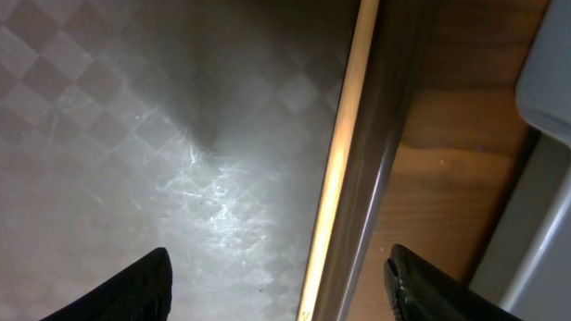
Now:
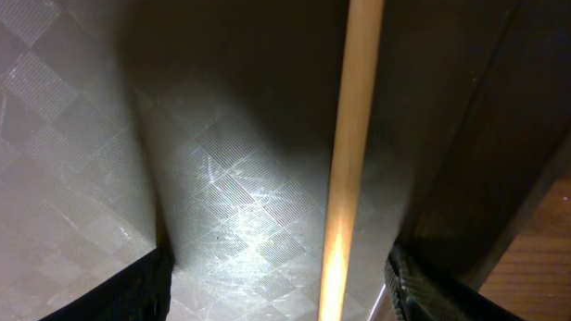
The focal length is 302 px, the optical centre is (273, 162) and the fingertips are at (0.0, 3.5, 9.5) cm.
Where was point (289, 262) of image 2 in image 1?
[253, 218]
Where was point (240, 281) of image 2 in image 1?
[220, 235]
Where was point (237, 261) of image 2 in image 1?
[216, 219]
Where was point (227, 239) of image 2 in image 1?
[208, 203]
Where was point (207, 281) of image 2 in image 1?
[196, 237]
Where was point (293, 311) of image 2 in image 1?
[262, 257]
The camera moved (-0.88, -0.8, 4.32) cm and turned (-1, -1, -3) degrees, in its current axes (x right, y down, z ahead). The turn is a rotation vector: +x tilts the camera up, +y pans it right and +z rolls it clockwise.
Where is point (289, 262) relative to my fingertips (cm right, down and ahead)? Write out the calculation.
In image 1: (253, 218)
Lens distortion: small
With the camera's turn undone = (253, 218) rotated by (1, 1, 3) degrees = (256, 212)
Disparity in y = 212 - 262 = -50 px
Pixels from centre = 212 - 162 = 50 px
Depth = (focal length × move down - pixels from centre × move ahead) / disparity = (302 × (-0.8) - 50 × 4.32) / (-50) = (-241.6 - 216) / (-50) = -457.6 / (-50) = 9.2 cm
Right of the camera = (x - centre x) × depth / focal length = (289 - 273) × 9.2 / 302 = 0.5 cm
Down from the camera = (y - centre y) × depth / focal length = (262 - 162) × 9.2 / 302 = 3.0 cm
From the fingertips = (right, down, depth) - fingertips = (0.5, 3.0, 9.2) - (0.0, 3.5, 9.5) = (0.5, -0.5, -0.3) cm
Between the fingers? yes
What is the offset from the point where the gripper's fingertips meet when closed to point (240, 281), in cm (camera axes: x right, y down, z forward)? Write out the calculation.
In image 1: (220, 235)
Lens distortion: small
With the camera's turn undone = (220, 235) rotated by (1, 1, 3) degrees = (222, 227)
Disparity in y = 227 - 281 = -54 px
Pixels from centre = 227 - 162 = 65 px
Depth = (focal length × move down - pixels from centre × move ahead) / disparity = (302 × (-0.8) - 65 × 4.32) / (-54) = (-241.6 - 280.8) / (-54) = -522.4 / (-54) = 9.7 cm
Right of the camera = (x - centre x) × depth / focal length = (240 - 273) × 9.7 / 302 = -1.1 cm
Down from the camera = (y - centre y) × depth / focal length = (281 - 162) × 9.7 / 302 = 3.8 cm
From the fingertips = (right, down, depth) - fingertips = (-1.1, 3.8, 9.7) - (0.0, 3.5, 9.5) = (-1.1, 0.3, 0.2) cm
Between the fingers? yes
